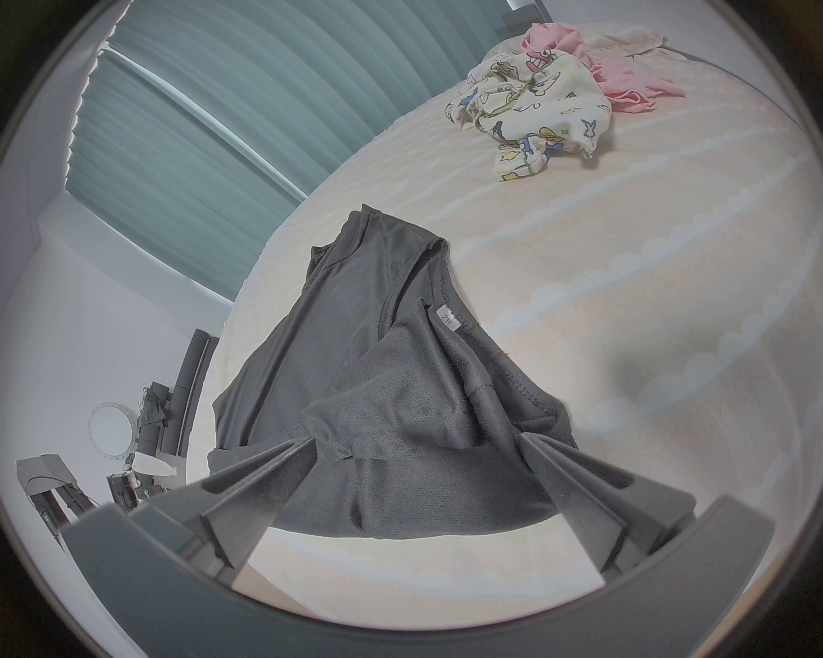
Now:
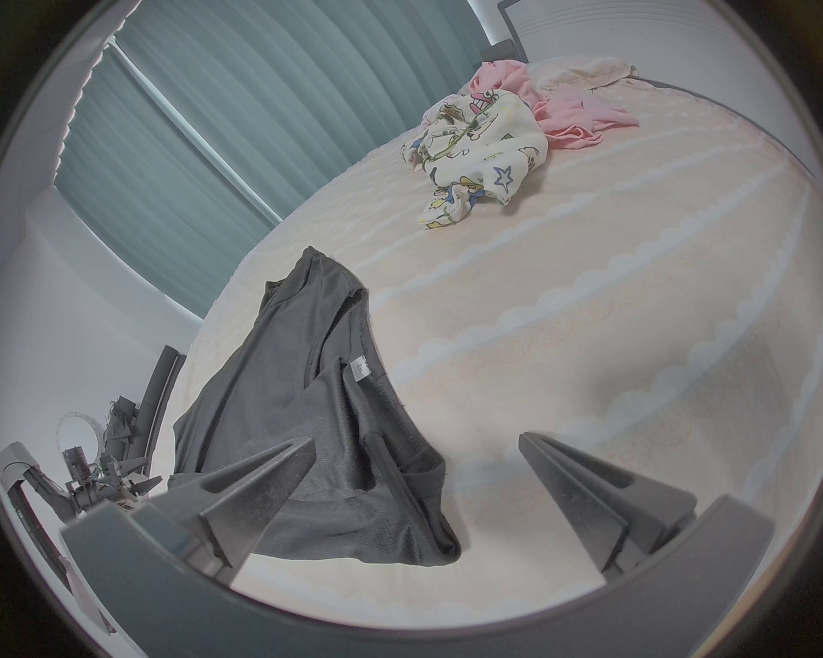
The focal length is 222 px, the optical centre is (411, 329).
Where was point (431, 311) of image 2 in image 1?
[532, 258]
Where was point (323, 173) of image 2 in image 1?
[347, 146]
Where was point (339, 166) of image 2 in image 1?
[363, 138]
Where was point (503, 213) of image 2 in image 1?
[583, 167]
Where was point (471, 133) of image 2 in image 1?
[534, 89]
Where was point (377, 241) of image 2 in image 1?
[443, 195]
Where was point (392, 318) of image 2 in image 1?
[486, 266]
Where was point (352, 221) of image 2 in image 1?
[401, 181]
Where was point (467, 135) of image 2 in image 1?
[529, 91]
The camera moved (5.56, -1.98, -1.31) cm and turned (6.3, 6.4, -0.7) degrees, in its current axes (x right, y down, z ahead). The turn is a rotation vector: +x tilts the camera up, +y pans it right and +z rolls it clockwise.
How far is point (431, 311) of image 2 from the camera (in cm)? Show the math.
Match in image 1: (532, 258)
Lens distortion: too large to triangulate
Depth by eye ~ 17.0 cm
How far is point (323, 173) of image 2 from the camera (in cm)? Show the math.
Match in image 1: (347, 146)
Lens distortion: too large to triangulate
Depth by eye ~ 120.2 cm
